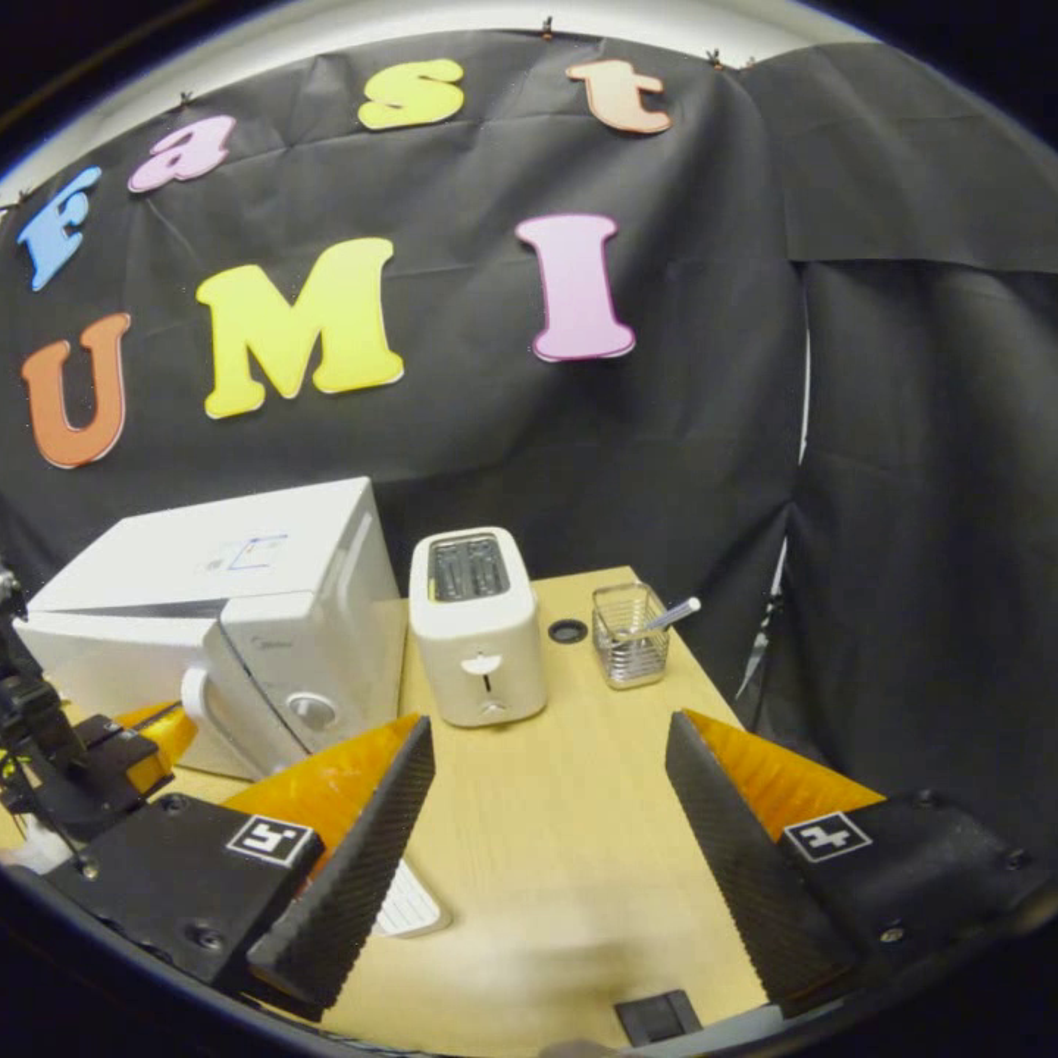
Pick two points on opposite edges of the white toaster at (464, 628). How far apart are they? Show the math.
Actual size ≈ 12.2 cm
Edges: (412, 634), (536, 620)
Apparent size = √((536 − 412)² + (634 − 620)²) = 125 px
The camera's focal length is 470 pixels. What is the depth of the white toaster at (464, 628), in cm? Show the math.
Distance from the camera = focal length × actual size / apparent size = 470 × 12.2 / 125 = 45.9 cm
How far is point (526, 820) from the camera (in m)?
0.377
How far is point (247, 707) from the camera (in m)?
0.323
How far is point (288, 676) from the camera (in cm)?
33.6
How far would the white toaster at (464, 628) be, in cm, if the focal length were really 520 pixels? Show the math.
Distance from the camera = focal length × actual size / apparent size = 520 × 12.2 / 125 = 50.8 cm
